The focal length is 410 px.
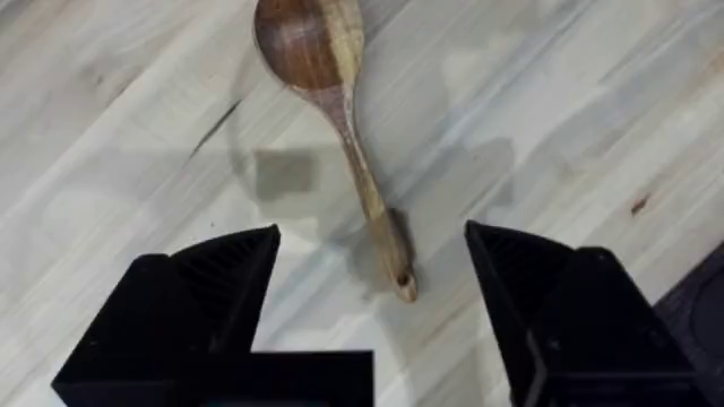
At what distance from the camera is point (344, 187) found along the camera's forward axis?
0.992ft

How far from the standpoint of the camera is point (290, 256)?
0.307m

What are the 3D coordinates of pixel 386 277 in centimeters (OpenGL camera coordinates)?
(1.5, -6.2, -31.8)

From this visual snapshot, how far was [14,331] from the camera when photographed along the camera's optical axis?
0.296 meters

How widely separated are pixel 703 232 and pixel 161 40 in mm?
437

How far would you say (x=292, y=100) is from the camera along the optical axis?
28.8 centimetres

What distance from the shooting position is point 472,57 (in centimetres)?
29.6

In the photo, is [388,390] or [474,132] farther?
[388,390]

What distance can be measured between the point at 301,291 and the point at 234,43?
0.182 m

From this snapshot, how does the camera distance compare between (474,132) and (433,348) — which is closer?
(474,132)

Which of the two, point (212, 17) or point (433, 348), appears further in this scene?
point (433, 348)

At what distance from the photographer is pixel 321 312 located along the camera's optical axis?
1.041 feet

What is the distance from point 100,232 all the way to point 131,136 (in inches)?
2.84

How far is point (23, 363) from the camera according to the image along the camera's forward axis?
0.301 metres

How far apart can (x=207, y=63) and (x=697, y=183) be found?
383mm

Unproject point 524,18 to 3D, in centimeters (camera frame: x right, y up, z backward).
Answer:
(11.3, 12.9, -29.7)

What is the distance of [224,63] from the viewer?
0.917 ft

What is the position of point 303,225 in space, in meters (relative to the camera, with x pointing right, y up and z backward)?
(-0.046, -0.021, -0.304)

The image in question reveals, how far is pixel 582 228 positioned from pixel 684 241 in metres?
0.091

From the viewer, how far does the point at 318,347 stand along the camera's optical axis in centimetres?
32.2

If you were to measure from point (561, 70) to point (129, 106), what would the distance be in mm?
306
